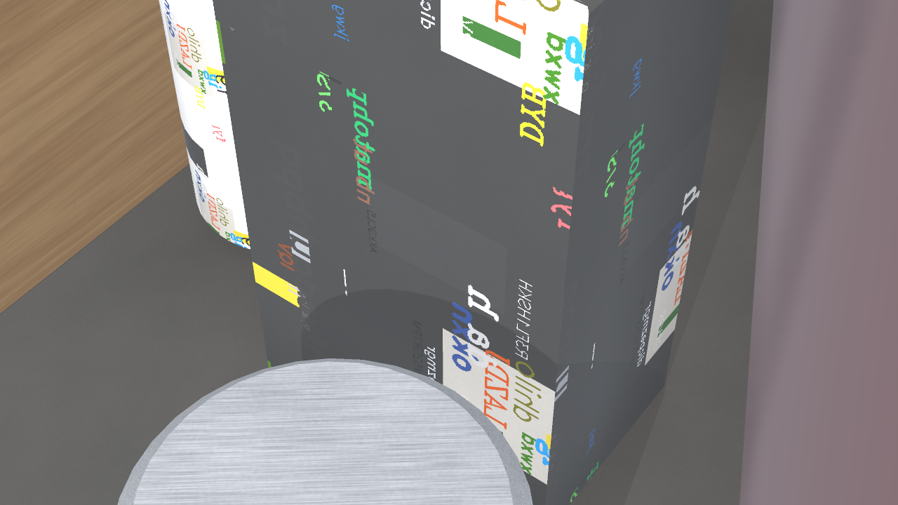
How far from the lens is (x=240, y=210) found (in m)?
0.414

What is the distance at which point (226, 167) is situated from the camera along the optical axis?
40.3 cm

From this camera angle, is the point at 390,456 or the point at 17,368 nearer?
the point at 390,456

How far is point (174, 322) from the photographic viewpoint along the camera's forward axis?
16.29 inches

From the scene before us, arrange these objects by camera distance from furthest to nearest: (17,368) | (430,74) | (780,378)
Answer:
1. (17,368)
2. (780,378)
3. (430,74)

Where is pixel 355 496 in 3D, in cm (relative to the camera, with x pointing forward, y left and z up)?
(24.2, 1.6, -4.2)

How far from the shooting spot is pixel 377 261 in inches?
12.98

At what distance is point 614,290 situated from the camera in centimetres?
31.9

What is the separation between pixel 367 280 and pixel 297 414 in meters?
0.086

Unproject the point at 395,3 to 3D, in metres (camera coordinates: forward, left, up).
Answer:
(0.269, 0.010, 0.048)

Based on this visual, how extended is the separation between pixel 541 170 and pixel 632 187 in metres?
0.033

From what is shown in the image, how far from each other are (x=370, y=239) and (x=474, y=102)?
0.064 meters

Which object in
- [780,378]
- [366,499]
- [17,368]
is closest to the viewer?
[366,499]

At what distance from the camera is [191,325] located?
413 mm

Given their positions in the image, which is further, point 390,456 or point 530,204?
point 530,204

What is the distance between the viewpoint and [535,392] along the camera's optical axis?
12.66 inches

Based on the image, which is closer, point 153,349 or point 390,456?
point 390,456

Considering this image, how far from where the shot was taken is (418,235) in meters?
0.312

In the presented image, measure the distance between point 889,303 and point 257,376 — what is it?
0.388 feet

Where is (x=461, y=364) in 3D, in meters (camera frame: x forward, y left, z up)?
(0.334, -0.003, -0.027)

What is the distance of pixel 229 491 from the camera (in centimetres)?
24.3

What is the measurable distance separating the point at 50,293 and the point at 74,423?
0.051m

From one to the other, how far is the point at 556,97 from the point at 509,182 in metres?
0.029
